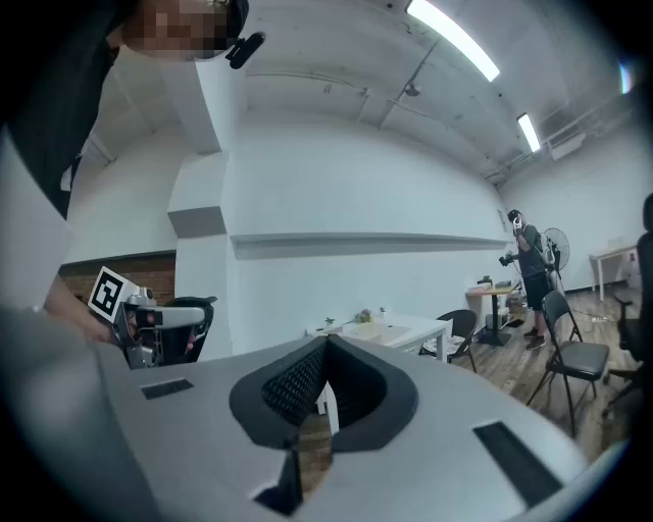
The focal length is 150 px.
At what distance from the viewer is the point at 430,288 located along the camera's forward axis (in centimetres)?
150.3

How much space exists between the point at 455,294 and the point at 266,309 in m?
2.13

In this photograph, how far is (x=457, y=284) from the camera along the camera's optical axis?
1637 mm

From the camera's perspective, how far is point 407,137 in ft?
5.96

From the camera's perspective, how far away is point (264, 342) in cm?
104.0

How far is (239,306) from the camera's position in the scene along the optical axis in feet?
3.44

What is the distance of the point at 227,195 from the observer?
0.94 m

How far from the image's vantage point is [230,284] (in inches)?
37.07

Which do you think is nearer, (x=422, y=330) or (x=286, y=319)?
(x=422, y=330)

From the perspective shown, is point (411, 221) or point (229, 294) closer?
point (229, 294)

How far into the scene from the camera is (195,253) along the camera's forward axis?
2.861ft

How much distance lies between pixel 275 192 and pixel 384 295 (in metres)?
1.28

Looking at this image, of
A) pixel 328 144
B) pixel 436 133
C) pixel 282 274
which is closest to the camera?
pixel 282 274

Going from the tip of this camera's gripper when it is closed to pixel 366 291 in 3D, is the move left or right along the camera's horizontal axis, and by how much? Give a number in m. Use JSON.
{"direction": "right", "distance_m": 0.348}

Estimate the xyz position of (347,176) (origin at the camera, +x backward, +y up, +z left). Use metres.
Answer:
(-1.333, 0.769, -0.182)

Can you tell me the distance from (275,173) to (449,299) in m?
2.28

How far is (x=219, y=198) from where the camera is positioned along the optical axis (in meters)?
0.84

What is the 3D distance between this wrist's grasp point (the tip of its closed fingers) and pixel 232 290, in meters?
1.10

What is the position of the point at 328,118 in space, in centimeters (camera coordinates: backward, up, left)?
(-147.8, 169.1, -0.3)

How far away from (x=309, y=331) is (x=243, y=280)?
24.89 inches

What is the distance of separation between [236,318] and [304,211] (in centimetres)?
94.3

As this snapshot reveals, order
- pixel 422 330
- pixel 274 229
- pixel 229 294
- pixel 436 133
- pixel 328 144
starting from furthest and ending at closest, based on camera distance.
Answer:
pixel 436 133 > pixel 328 144 > pixel 274 229 > pixel 229 294 > pixel 422 330

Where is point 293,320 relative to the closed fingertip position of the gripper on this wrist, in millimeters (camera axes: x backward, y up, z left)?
(-1018, -418, 257)

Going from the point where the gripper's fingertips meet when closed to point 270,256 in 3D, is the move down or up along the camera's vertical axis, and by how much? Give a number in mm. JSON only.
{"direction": "up", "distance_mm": 76}

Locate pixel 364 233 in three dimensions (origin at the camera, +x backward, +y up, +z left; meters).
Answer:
(-1.292, 0.217, -0.316)

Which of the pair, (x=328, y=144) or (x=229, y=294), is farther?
(x=328, y=144)

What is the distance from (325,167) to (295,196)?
1.430 feet
